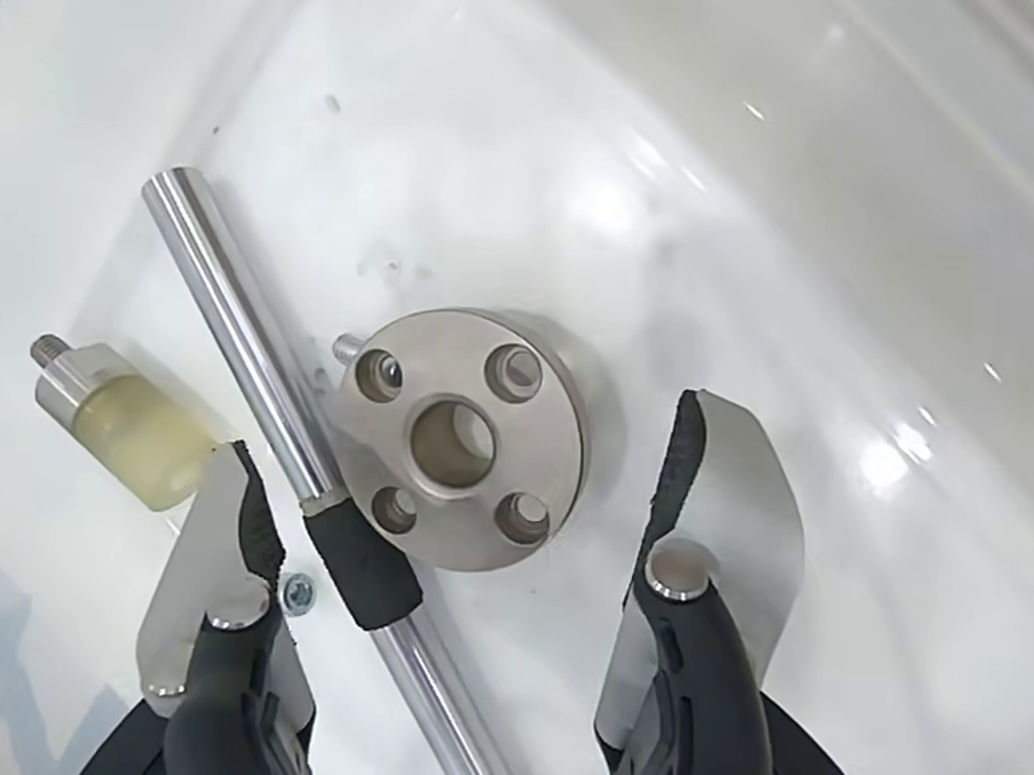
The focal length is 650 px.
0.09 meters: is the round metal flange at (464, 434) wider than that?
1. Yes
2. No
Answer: 2. No
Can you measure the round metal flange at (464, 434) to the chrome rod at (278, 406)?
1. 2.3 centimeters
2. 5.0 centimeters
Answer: 2. 5.0 centimeters
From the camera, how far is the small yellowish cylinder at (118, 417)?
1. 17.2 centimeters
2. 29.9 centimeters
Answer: 1. 17.2 centimeters
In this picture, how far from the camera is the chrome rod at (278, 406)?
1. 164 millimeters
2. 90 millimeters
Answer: 1. 164 millimeters
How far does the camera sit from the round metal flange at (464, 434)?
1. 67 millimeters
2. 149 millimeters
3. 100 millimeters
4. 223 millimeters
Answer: 2. 149 millimeters
